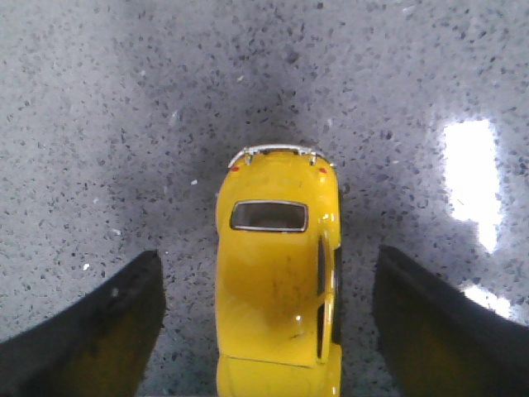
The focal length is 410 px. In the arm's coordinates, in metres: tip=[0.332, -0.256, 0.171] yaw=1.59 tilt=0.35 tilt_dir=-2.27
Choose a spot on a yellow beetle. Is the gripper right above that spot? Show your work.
Yellow beetle: pixel (278, 203)
Going straight down, the gripper lands at: (273, 281)
Offset right in the image ≈ -0.002 m
Offset up in the image ≈ 0.024 m
Image right, in the arm's axes = (cos(yaw), sin(yaw)) = (cos(1.59), sin(1.59)) = (-0.019, 1.000)
Image up, in the arm's axes = (-sin(yaw), cos(yaw)) = (-1.000, -0.019)
Move = offset right × image right + offset up × image up = -0.002 × (-0.019, 1.000) + 0.024 × (-1.000, -0.019) = (-0.024, -0.002) m
Goal = tip + move = (0.332, -0.256) + (-0.024, -0.002) = (0.308, -0.258) m
Distance to move = √((-0.024)² + (-0.002)²) = 0.024 m
Lined up (within 0.02 m)? 0.024 ≥ 0.02, so no
